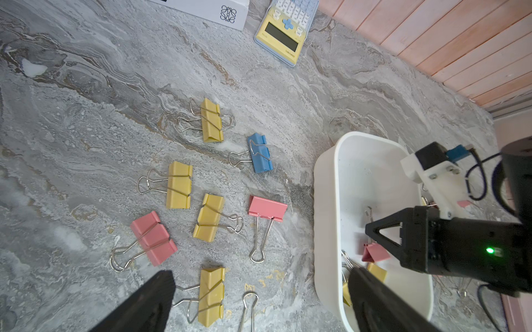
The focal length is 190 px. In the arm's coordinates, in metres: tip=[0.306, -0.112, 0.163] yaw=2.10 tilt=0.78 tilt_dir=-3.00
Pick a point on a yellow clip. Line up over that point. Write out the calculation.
Yellow clip: pixel (213, 275)
Where the gripper would land: (219, 242)
Error right in the picture ~ -0.006 m
Error up in the picture ~ -0.032 m
Picture right, in the arm's axes = (cos(yaw), sin(yaw)) = (cos(2.10), sin(2.10)) = (-0.505, 0.863)
Picture up, in the arm's axes = (-sin(yaw), cos(yaw)) = (-0.863, -0.505)
Move = error right * picture right + error up * picture up = -0.006 * (-0.505, 0.863) + (-0.032) * (-0.863, -0.505) = (0.031, 0.011) m
Goal = tip + move = (0.306, -0.112) + (0.031, 0.011) = (0.337, -0.101) m
Distance to move = sqrt(0.031**2 + 0.011**2) = 0.033 m
Lined up before moving (within 0.02 m)? 0.033 >= 0.02, so no
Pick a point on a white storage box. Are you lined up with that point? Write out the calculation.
White storage box: pixel (361, 178)
Where the gripper would land: (219, 242)
Error right in the picture ~ 0.244 m
Error up in the picture ~ 0.090 m
Picture right, in the arm's axes = (cos(yaw), sin(yaw)) = (cos(2.10), sin(2.10)) = (-0.505, 0.863)
Picture up, in the arm's axes = (-sin(yaw), cos(yaw)) = (-0.863, -0.505)
Move = error right * picture right + error up * picture up = 0.244 * (-0.505, 0.863) + 0.090 * (-0.863, -0.505) = (-0.201, 0.165) m
Goal = tip + move = (0.306, -0.112) + (-0.201, 0.165) = (0.105, 0.053) m
Distance to move = sqrt((-0.201)**2 + 0.165**2) = 0.260 m
Lined up (within 0.02 m)? 0.260 >= 0.02, so no
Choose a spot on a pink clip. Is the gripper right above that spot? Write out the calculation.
Pink clip: pixel (158, 235)
Where the gripper would land: (219, 242)
Error right in the picture ~ -0.067 m
Error up in the picture ~ 0.010 m
Picture right, in the arm's axes = (cos(yaw), sin(yaw)) = (cos(2.10), sin(2.10)) = (-0.505, 0.863)
Picture up, in the arm's axes = (-sin(yaw), cos(yaw)) = (-0.863, -0.505)
Move = error right * picture right + error up * picture up = -0.067 * (-0.505, 0.863) + 0.010 * (-0.863, -0.505) = (0.025, -0.063) m
Goal = tip + move = (0.306, -0.112) + (0.025, -0.063) = (0.331, -0.175) m
Distance to move = sqrt(0.025**2 + (-0.063)**2) = 0.068 m
Lined up (within 0.02 m)? 0.068 >= 0.02, so no
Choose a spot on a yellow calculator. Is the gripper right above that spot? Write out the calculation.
Yellow calculator: pixel (285, 25)
Where the gripper would land: (219, 242)
Error right in the picture ~ 0.093 m
Error up in the picture ~ 0.323 m
Picture right, in the arm's axes = (cos(yaw), sin(yaw)) = (cos(2.10), sin(2.10)) = (-0.505, 0.863)
Picture up, in the arm's axes = (-sin(yaw), cos(yaw)) = (-0.863, -0.505)
Move = error right * picture right + error up * picture up = 0.093 * (-0.505, 0.863) + 0.323 * (-0.863, -0.505) = (-0.326, -0.083) m
Goal = tip + move = (0.306, -0.112) + (-0.326, -0.083) = (-0.020, -0.195) m
Distance to move = sqrt((-0.326)**2 + (-0.083)**2) = 0.336 m
Lined up (within 0.02 m)? 0.336 >= 0.02, so no
